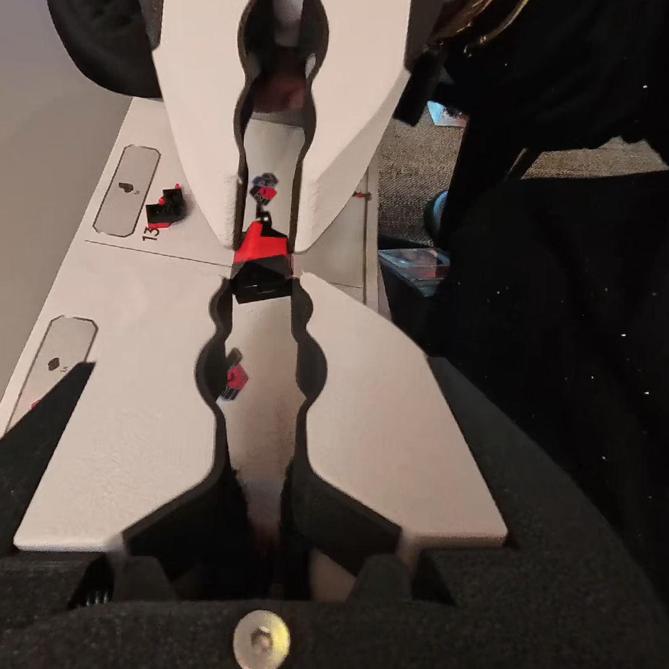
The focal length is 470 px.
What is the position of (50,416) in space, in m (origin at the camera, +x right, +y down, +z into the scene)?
(-0.050, 0.014, 0.077)

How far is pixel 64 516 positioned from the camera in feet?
0.205

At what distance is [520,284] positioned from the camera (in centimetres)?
26.7

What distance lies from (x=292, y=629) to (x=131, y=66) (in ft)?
0.811

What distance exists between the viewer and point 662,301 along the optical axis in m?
0.209

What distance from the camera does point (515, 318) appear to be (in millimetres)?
258

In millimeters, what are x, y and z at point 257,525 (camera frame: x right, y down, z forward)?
(-26, 59, 149)

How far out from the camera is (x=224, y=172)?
0.390 ft

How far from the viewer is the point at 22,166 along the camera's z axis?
18.7 cm

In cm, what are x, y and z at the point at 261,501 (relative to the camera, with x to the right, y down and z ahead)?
(-2.5, 5.3, 15.2)

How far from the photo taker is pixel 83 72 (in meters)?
0.221

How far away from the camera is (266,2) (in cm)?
12.5

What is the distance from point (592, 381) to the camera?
226 millimetres
